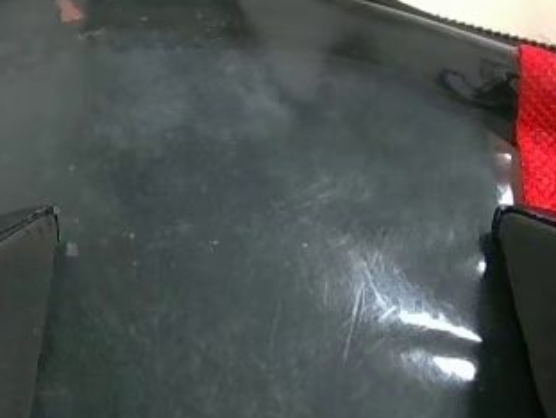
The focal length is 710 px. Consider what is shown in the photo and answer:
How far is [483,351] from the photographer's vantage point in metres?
0.100

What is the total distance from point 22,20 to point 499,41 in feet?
0.272

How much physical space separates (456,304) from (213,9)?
0.065 m

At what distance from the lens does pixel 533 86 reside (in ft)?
0.364

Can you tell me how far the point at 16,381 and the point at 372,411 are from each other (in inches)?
1.82

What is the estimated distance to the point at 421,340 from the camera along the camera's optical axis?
101 mm

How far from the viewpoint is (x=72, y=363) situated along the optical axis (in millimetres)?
98

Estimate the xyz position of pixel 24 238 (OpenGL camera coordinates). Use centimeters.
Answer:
(-3.2, -0.4, -8.7)

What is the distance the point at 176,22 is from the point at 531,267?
7.1 centimetres

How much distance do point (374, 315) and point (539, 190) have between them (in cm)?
3.2

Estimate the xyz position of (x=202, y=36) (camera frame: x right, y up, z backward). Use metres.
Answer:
(-0.013, 0.030, -0.122)

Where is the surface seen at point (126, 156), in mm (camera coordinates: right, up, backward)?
(-25, 9, -114)

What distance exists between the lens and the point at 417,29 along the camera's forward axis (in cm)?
11.9

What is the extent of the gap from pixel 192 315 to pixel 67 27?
59 mm

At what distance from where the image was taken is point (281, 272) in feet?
0.345

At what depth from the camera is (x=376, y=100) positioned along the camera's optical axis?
0.118m

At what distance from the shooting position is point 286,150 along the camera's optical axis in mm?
114

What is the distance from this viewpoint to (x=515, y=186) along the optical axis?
11.1 centimetres
